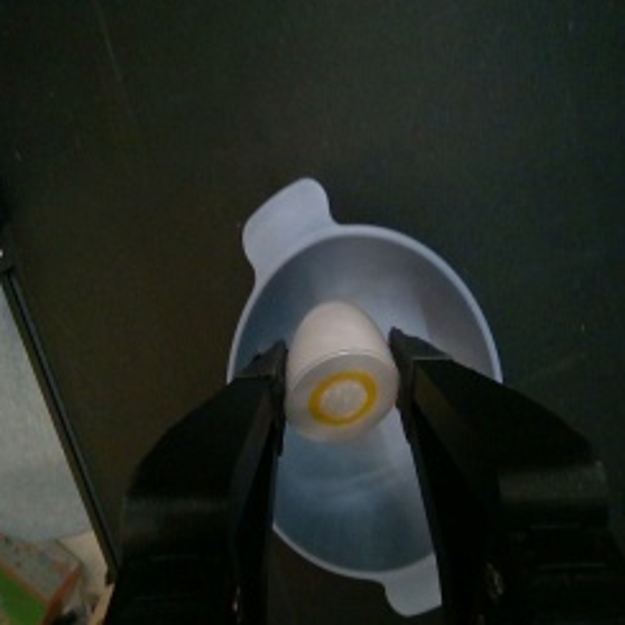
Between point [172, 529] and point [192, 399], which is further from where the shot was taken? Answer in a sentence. That's point [192, 399].
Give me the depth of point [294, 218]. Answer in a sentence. I'd say 0.228 metres.
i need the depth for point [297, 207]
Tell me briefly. Approximately 0.227 metres.
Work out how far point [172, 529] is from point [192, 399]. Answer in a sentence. The distance is about 0.205 metres.
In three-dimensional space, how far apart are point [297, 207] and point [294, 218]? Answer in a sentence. They're about 0.005 metres apart.
